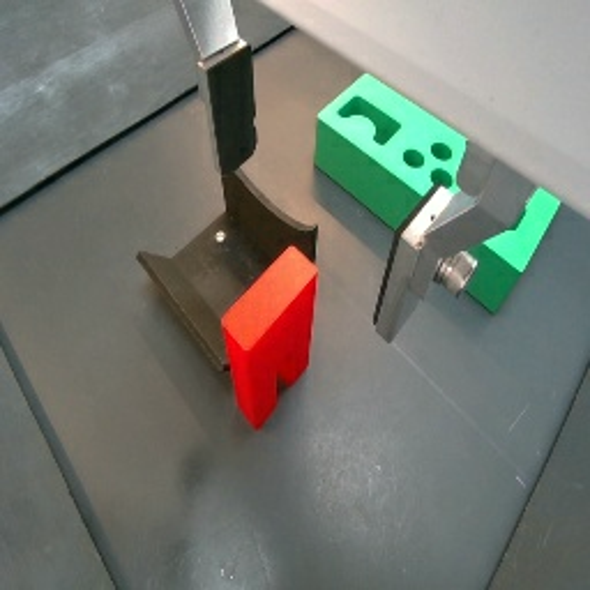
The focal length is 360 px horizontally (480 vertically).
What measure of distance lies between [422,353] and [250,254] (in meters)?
0.18

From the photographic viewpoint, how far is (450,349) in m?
0.32

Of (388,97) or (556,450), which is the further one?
(388,97)

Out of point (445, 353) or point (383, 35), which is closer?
point (383, 35)

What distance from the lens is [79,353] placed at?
1.043 feet

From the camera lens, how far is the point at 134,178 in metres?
0.41

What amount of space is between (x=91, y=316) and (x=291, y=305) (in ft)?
0.71

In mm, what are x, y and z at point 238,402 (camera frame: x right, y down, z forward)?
(-39, 63, 280)

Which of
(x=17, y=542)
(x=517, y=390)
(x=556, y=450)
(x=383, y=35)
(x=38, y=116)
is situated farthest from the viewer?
(x=38, y=116)

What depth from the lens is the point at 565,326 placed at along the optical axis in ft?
1.09

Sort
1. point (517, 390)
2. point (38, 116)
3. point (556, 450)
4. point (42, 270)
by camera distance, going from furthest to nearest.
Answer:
point (38, 116), point (42, 270), point (517, 390), point (556, 450)

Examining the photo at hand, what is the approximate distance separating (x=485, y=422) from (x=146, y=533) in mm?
271

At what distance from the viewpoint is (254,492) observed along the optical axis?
0.27 meters

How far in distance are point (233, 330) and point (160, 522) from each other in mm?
134

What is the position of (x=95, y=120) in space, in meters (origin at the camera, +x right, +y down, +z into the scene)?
(-0.231, -0.157, 0.427)

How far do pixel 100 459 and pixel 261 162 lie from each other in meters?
0.29

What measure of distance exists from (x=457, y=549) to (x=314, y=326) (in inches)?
6.66

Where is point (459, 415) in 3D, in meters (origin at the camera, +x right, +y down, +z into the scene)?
(0.142, 0.075, 0.296)

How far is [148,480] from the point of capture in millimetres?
273

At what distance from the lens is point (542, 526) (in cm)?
24.5

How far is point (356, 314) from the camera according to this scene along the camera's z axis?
338 millimetres

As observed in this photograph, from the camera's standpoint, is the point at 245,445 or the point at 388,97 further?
the point at 388,97

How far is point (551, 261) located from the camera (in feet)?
1.20
